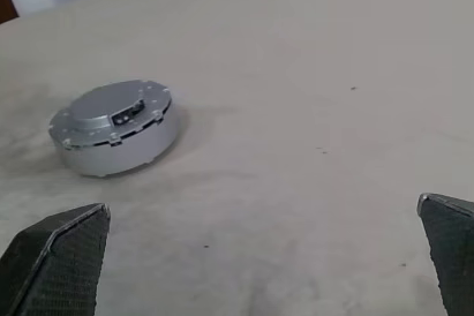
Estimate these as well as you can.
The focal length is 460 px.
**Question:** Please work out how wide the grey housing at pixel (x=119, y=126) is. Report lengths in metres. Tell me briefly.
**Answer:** The width of the grey housing at pixel (x=119, y=126) is 0.090 m.

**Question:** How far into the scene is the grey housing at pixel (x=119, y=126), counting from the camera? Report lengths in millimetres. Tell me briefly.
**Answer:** The estimated depth of the grey housing at pixel (x=119, y=126) from the camera is 325 mm.

